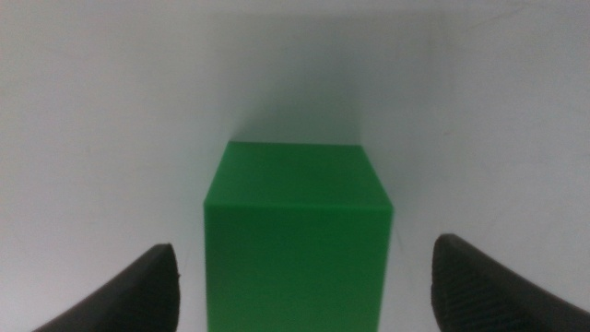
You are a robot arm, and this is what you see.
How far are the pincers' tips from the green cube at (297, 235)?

1.5 cm

